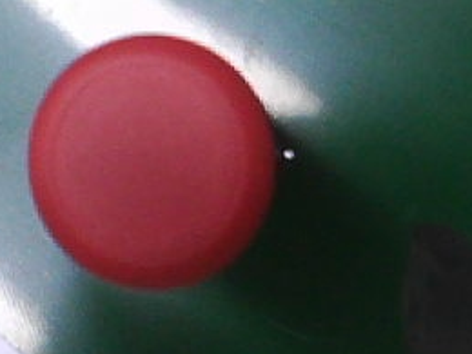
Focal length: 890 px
width across the red button - 3.7 centimeters.
